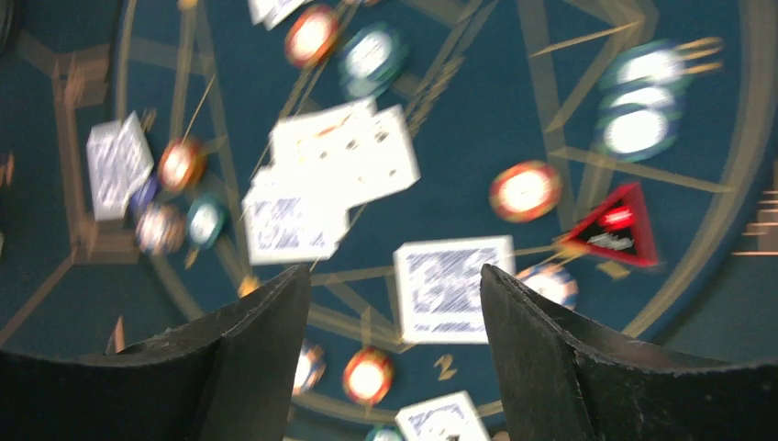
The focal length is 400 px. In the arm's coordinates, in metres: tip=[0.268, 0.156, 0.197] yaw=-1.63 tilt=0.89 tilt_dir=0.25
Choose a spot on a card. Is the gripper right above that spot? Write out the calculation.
Card: at (439, 265)
Where the gripper would land: (470, 262)
Offset right in the image ≈ -0.025 m
Offset up in the image ≈ -0.002 m
Image right, in the arm's axes = (cos(yaw), sin(yaw)) = (cos(-1.63), sin(-1.63)) = (-0.059, -0.998)
Image up, in the arm's axes = (-sin(yaw), cos(yaw)) = (0.998, -0.059)
Move = offset right × image right + offset up × image up = -0.025 × (-0.059, -0.998) + (-0.002) × (0.998, -0.059) = (-0.001, 0.025) m
Goal = tip + move = (0.268, 0.156) + (-0.001, 0.025) = (0.267, 0.181) m
Length of the move = √((-0.001)² + 0.025²) = 0.025 m
Lined up (within 0.02 m)? 0.025 ≥ 0.02, so no
